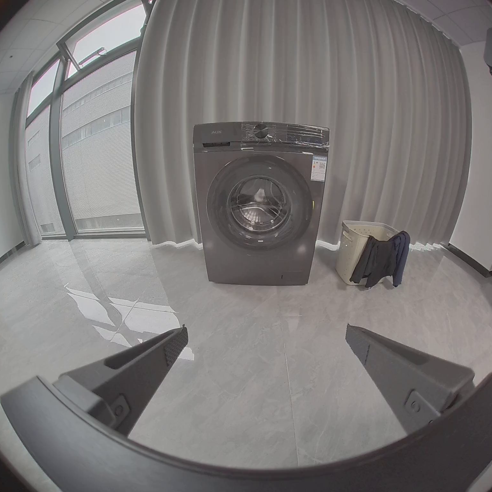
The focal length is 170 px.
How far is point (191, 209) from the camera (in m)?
1.289
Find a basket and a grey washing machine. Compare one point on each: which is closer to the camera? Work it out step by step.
Basket: at (350, 240), depth ~ 93.4 cm
Grey washing machine: at (260, 175), depth ~ 70.9 cm
Depths: 70.9 < 93.4
Closer to the camera: grey washing machine
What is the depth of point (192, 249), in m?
1.388
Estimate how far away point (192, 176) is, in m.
1.161
